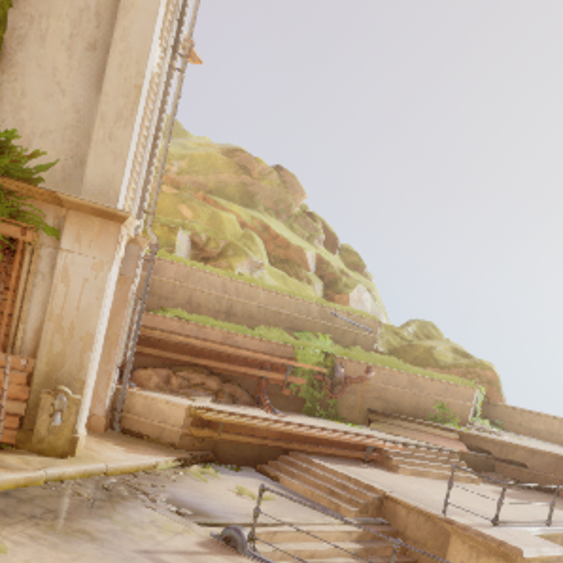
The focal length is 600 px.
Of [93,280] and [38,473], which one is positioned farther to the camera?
[93,280]

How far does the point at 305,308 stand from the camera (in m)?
19.8

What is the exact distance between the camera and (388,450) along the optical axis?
1577cm

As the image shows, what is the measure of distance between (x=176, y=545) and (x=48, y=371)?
427 cm

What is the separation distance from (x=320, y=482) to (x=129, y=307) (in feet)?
19.1

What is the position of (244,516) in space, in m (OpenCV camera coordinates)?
(-0.63, 4.09, 9.95)

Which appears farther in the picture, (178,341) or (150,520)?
(178,341)

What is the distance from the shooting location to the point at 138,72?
37.0ft

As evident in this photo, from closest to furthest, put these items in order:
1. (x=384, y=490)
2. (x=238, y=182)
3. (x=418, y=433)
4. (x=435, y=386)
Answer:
(x=384, y=490) → (x=418, y=433) → (x=435, y=386) → (x=238, y=182)

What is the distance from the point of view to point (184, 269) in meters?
17.3

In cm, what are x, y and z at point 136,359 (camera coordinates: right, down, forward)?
(-390, 215, 1582)

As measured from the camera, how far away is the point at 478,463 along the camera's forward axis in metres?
18.2

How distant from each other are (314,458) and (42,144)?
9.23 m

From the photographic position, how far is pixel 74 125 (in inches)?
430

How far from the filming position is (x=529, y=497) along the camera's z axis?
649 inches

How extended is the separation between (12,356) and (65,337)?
0.96m

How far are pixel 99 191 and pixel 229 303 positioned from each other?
7811mm

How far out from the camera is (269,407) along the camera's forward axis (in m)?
16.3

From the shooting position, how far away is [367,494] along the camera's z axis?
39.9 feet

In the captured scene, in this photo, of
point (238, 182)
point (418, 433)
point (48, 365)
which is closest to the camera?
point (48, 365)

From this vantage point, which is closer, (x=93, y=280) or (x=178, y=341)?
(x=93, y=280)

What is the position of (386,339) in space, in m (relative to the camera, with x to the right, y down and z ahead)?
(4.47, 2.67, 26.73)

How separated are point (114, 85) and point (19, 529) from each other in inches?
303
